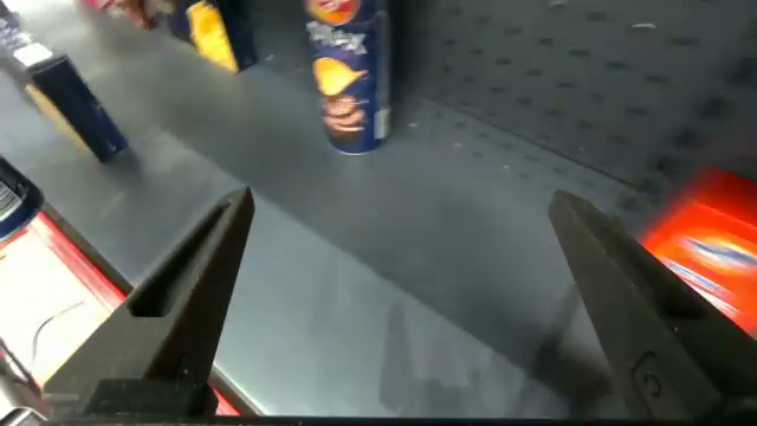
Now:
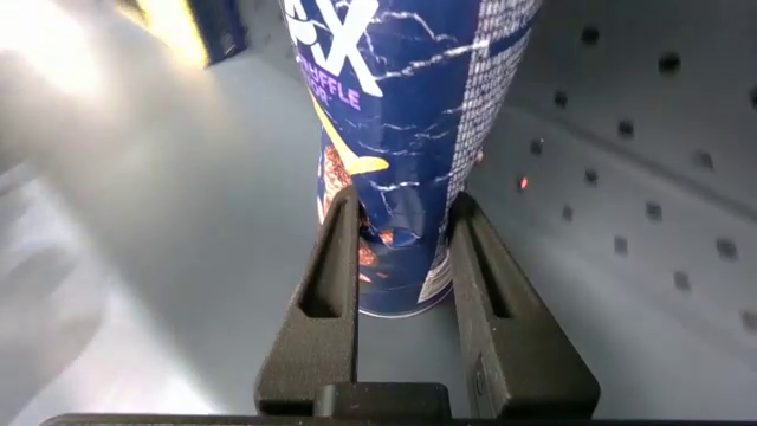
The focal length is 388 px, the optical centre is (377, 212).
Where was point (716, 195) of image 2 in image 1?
[449, 102]
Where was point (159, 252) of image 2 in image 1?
[233, 159]
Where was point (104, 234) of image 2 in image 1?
[204, 154]
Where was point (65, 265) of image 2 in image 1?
[191, 168]
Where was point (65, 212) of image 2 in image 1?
[182, 147]
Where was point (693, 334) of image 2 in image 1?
[463, 164]
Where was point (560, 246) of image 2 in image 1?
[415, 139]
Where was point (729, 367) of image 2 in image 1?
[473, 172]
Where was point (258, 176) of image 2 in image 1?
[275, 124]
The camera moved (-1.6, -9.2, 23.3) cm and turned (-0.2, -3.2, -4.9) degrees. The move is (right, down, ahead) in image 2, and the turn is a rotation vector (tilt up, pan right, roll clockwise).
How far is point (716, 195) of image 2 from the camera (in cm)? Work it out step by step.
Match in image 1: (449, 102)
Lens distortion: small
Without the rotation = (449, 102) rotated by (0.2, 3.2, 4.9) degrees = (481, 107)
Shift in x = 481 - 716 = -235 px
Pixels from centre = 481 - 377 = 104 px
Depth = (focal length × move right - pixels from centre × move ahead) / shift = (388 × (-1.6) - 104 × 23.3) / (-235) = (-620.8 - 2423.2) / (-235) = -3044 / (-235) = 13.0 cm
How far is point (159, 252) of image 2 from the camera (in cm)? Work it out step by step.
Match in image 1: (233, 159)
Lens distortion: small
Without the rotation = (233, 159) rotated by (0.2, 3.2, 4.9) degrees = (262, 148)
Shift in y = 148 - 252 = -104 px
Pixels from centre = 148 - 212 = -64 px
Depth = (focal length × move down - pixels from centre × move ahead) / shift = (388 × (-9.2) - (-64) × 23.3) / (-104) = (-3569.6 - (-1491.2)) / (-104) = -2078.4 / (-104) = 20.0 cm
